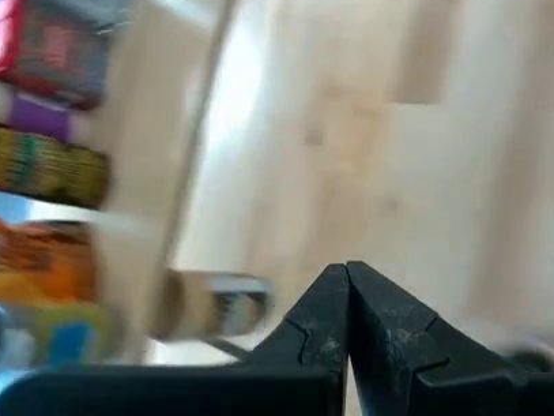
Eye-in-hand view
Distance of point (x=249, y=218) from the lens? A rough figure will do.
Somewhere near 18 in.
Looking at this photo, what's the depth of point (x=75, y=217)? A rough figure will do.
Looks like 15 in.
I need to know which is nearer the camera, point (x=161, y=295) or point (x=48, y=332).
Should be point (x=48, y=332).
